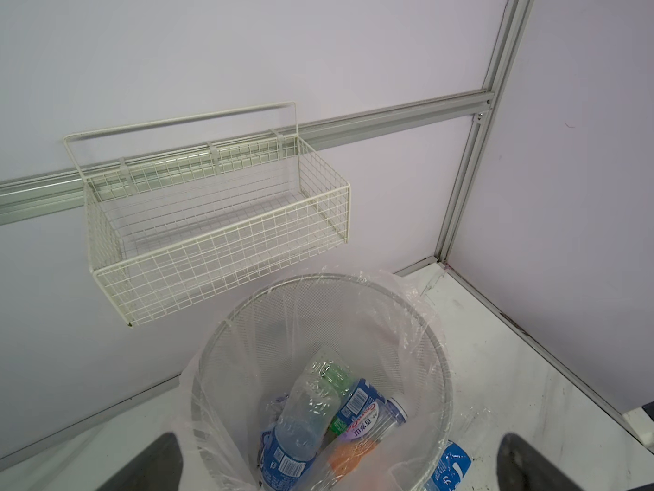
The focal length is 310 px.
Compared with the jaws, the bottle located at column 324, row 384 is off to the left.
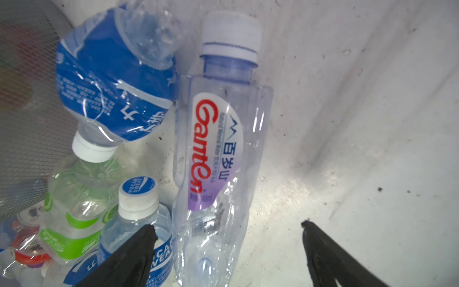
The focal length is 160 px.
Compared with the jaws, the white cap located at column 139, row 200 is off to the left.
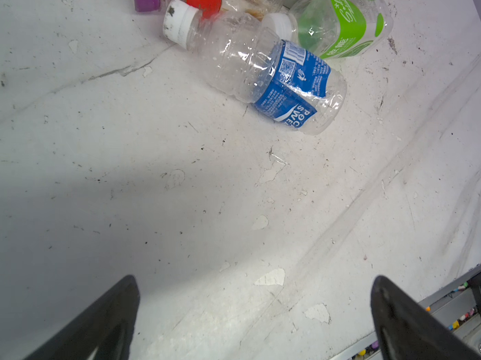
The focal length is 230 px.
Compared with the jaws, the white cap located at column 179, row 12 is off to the left.
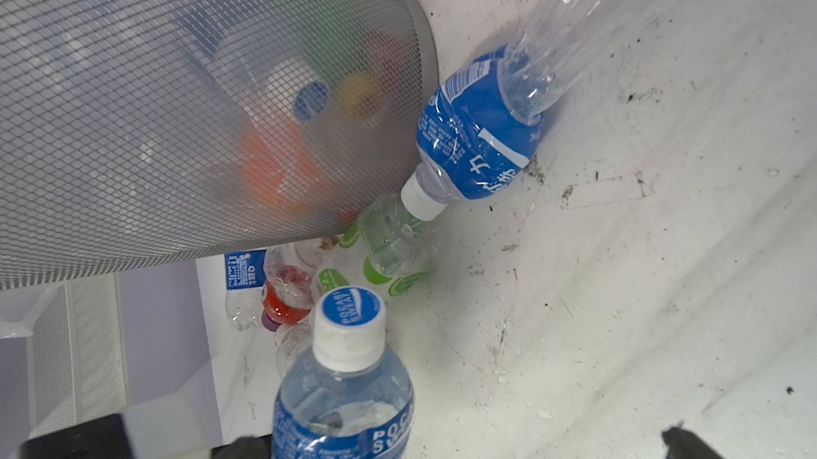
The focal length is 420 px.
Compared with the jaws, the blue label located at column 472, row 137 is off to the right.
